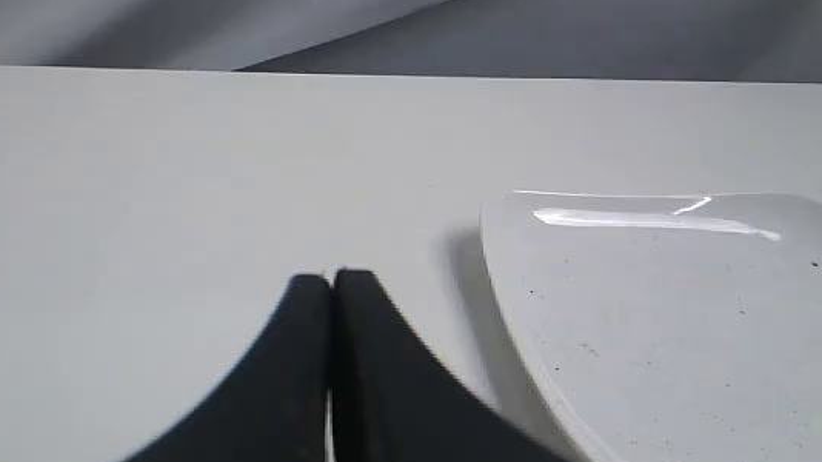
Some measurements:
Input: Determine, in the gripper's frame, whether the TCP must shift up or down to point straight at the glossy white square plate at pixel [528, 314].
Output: down
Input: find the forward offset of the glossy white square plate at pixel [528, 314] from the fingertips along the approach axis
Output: 24.8 centimeters
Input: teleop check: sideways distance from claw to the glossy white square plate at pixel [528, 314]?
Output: right 10.6 centimeters
